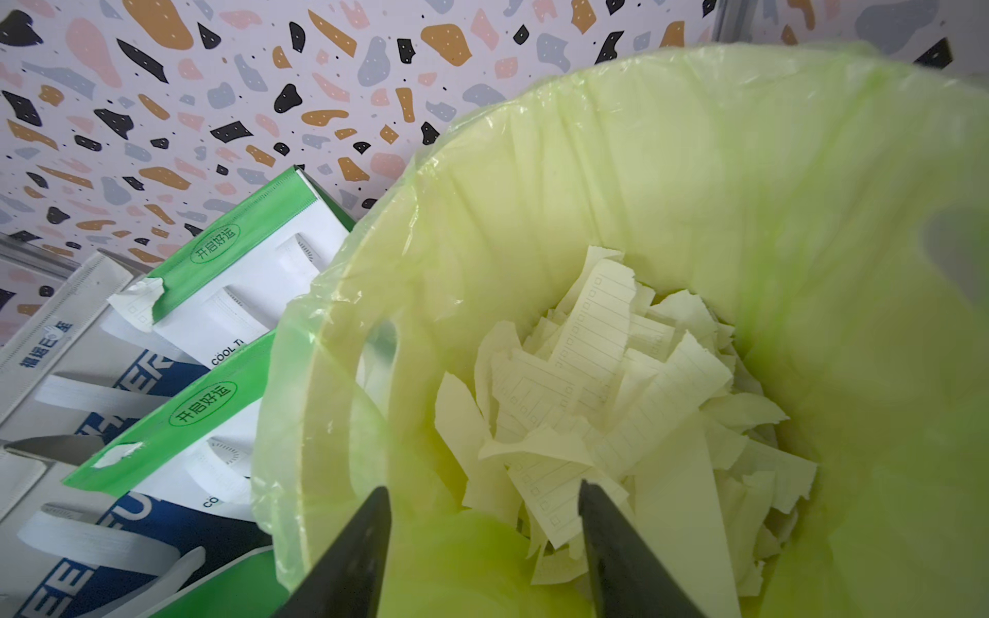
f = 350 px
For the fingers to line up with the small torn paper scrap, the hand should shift 29.9 cm to the left.
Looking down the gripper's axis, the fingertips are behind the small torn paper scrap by 19.6 cm.
